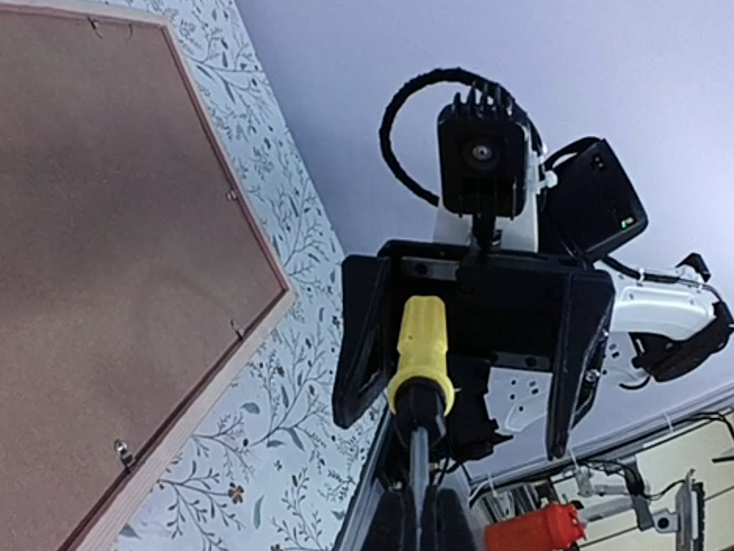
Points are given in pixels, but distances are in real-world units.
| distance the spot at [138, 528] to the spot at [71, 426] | 76 millimetres |
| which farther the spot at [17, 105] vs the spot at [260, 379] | the spot at [260, 379] |
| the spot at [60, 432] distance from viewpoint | 243 millimetres |
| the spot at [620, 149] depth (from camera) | 726 millimetres |
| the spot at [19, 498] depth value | 204 millimetres |
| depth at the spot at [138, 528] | 277 millimetres |
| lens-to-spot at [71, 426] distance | 252 millimetres |
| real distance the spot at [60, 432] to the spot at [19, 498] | 46 millimetres |
